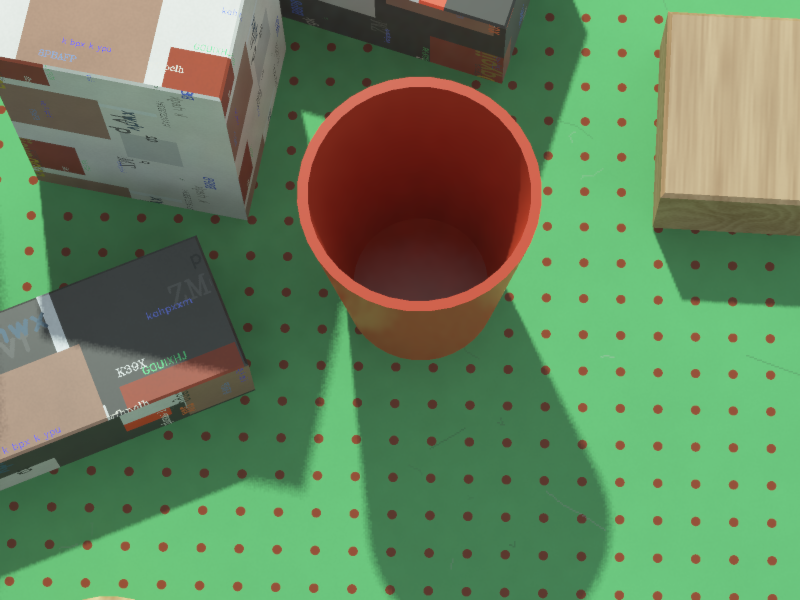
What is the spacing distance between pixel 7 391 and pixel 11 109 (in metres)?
0.086

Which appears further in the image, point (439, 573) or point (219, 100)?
point (439, 573)

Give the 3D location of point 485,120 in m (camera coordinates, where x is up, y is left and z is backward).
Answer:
(0.052, -0.025, -0.822)

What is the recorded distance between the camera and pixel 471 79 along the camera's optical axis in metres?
0.926

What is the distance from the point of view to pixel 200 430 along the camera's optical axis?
89.7cm

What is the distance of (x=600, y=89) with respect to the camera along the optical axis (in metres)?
0.924

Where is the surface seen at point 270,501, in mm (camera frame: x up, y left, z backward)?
(-63, 41, -891)

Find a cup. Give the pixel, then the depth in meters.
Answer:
(419, 211), 0.904 meters

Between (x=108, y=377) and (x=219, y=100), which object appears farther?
(x=108, y=377)

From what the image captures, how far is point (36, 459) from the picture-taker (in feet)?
2.864

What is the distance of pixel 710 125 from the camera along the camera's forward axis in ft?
2.898

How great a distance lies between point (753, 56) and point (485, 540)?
0.566 feet

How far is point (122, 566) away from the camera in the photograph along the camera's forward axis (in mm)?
887

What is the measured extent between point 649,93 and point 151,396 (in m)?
0.193

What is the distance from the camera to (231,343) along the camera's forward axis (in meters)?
0.867

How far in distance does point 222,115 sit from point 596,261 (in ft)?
0.511

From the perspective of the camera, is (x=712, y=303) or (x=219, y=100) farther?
(x=712, y=303)

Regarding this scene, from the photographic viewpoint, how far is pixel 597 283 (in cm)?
90.8
